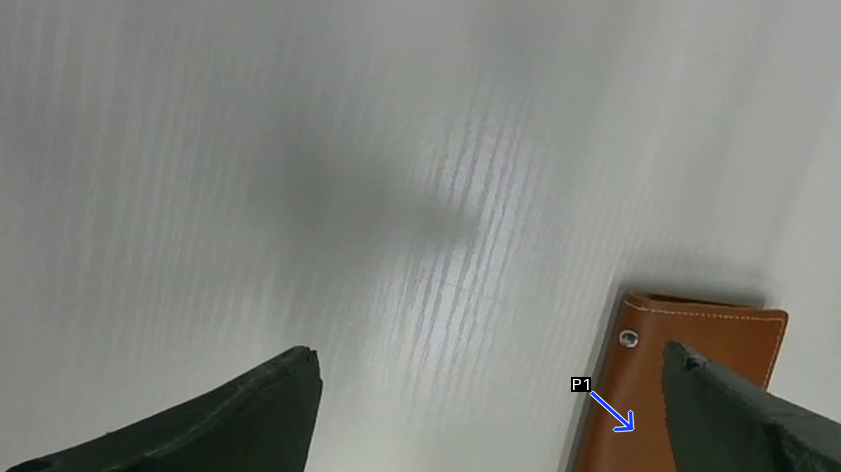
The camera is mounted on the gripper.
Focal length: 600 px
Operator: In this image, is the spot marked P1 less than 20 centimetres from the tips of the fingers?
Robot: Yes.
